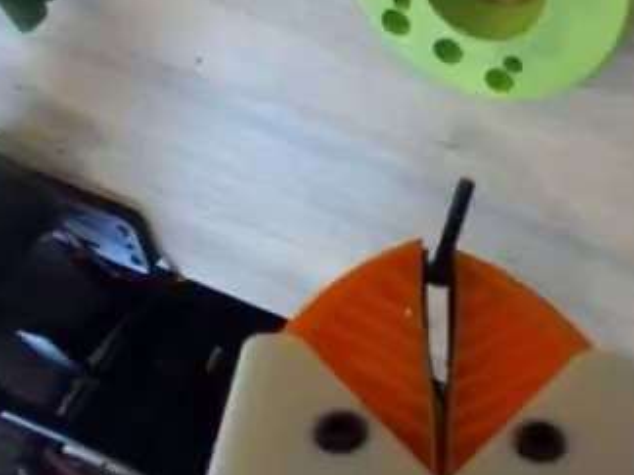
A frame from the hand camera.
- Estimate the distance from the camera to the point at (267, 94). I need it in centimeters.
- about 32.3 cm
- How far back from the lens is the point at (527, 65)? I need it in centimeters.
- about 22.0 cm
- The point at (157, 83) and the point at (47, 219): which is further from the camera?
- the point at (47, 219)
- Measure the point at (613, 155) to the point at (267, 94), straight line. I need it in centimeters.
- about 15.0 cm
